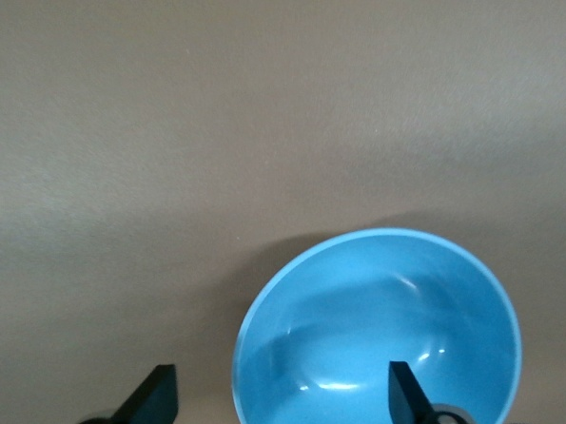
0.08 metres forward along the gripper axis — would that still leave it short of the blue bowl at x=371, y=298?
no
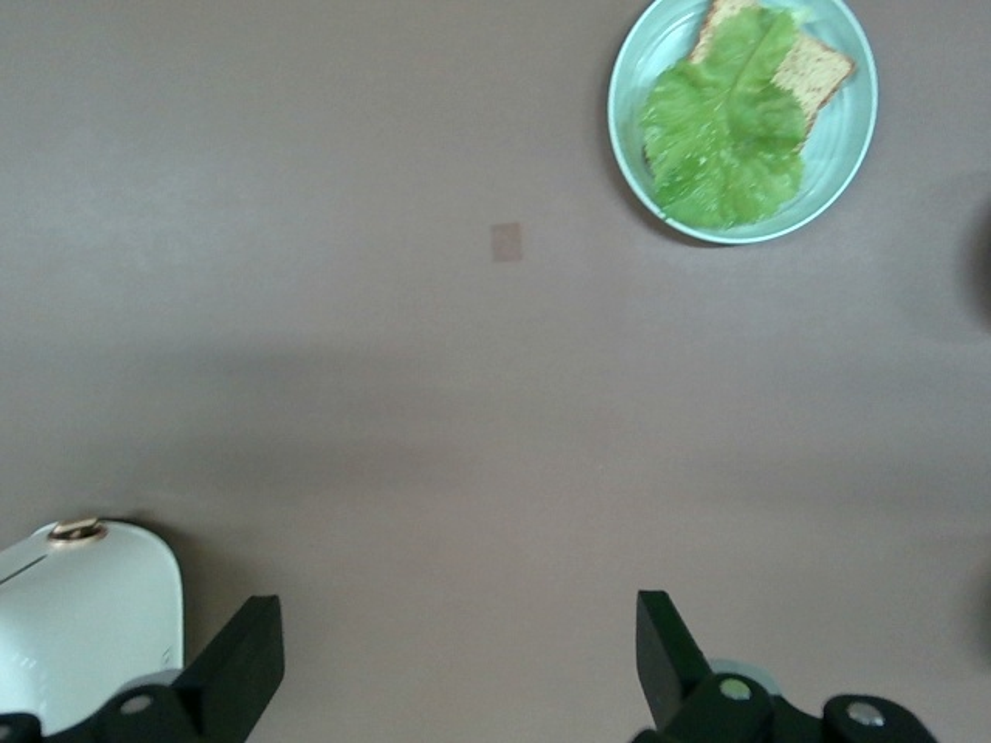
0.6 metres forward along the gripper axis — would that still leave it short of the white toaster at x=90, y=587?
no
